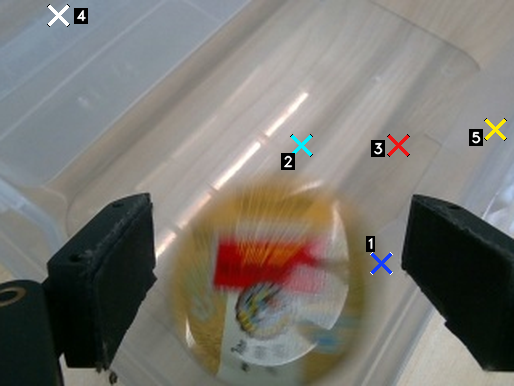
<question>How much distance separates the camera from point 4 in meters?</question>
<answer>Approximately 0.28 m.</answer>
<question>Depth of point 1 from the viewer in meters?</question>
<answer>I'd estimate 0.22 m.</answer>
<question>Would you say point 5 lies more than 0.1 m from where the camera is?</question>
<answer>Yes.</answer>
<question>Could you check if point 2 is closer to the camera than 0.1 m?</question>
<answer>No.</answer>
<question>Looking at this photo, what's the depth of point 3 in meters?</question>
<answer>Looks like 0.25 m.</answer>
